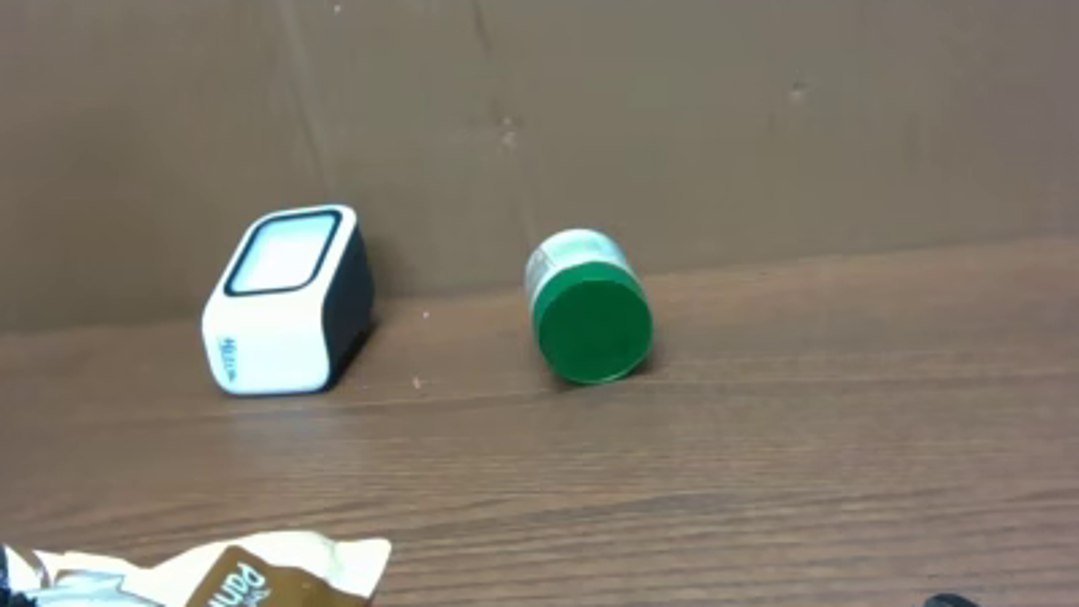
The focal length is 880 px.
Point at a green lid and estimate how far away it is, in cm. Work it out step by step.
Pixel: (589, 308)
Endpoints: (538, 341), (645, 305)
Apparent span = sqrt((645 - 538)**2 + (341 - 305)**2) = 113 px
True span ~ 6.3 cm
Distance from the camera = focal length * true span / apparent span = 880 * 6.3 / 113 = 49.1 cm
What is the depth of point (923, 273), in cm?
54.3
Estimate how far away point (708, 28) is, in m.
0.549
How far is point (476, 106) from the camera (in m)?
0.613
